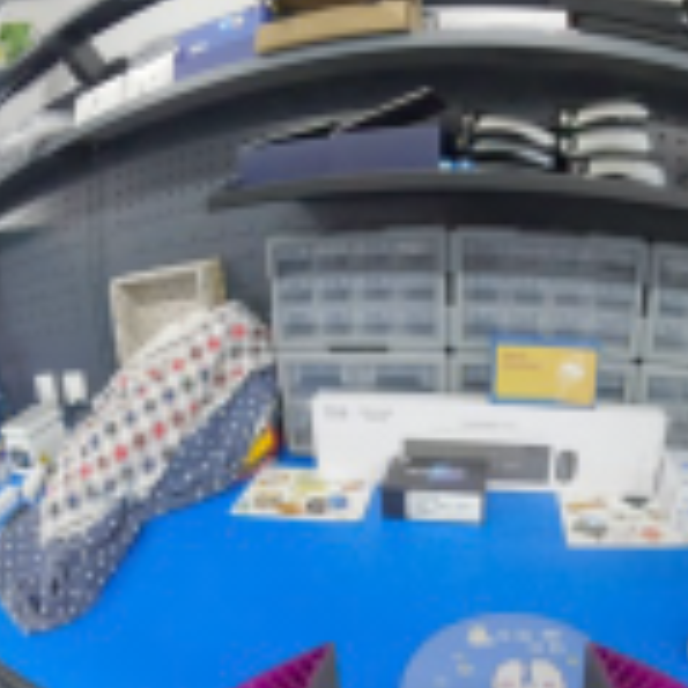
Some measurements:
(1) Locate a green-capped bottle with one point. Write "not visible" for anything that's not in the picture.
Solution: not visible
(2) Can you tell if the patterned bag seen at (135, 436) is closer to the camera than the spot at (54, 598)? Write "not visible" for anything that's not in the picture.
Solution: no
(3) Guess how far the spot at (563, 661) is from the lens.
Solution: 0.380 m
(4) Verify: the spot at (436, 101) has smaller depth from the camera than the spot at (476, 552).
Solution: no
